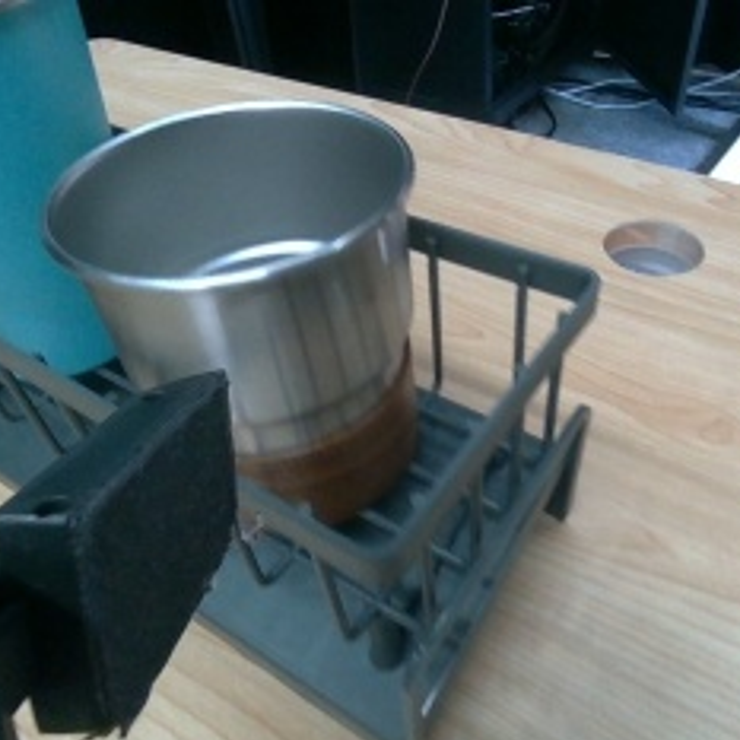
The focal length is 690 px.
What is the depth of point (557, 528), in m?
0.233
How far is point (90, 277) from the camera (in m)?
0.125
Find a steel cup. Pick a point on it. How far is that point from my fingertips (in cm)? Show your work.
Where the fingertips would meet: pixel (498, 420), depth ≈ 11.2 cm
Steel cup: pixel (249, 287), depth ≈ 12.4 cm
Forward = object depth - fingertip depth = 12.4 - 11.2 = 1.2 cm
Right of the fingertips ≈ -4.4 cm
Down from the fingertips ≈ -2.3 cm
Straight-line distance = sqrt(forward^2 + right^2 + down^2) = sqrt(1.2^2 + (-4.4)^2 + (-2.3)^2) = 5.1 cm
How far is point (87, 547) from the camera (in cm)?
6.0
